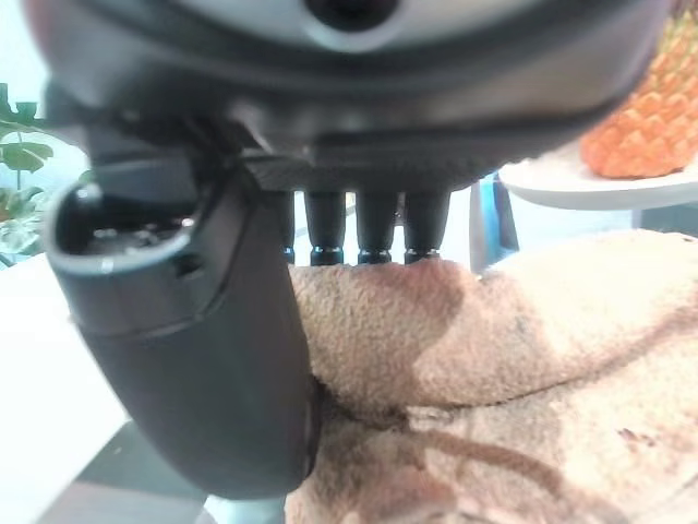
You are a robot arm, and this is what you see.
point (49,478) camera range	139mm
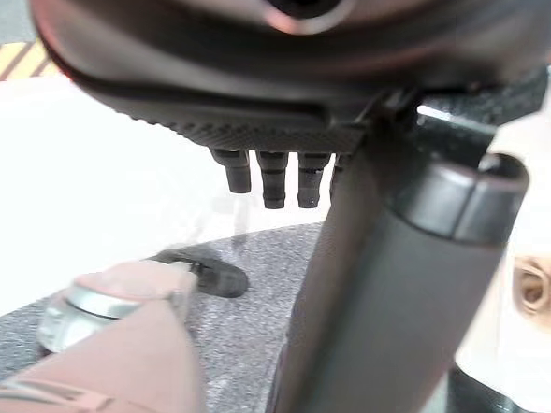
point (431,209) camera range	46mm
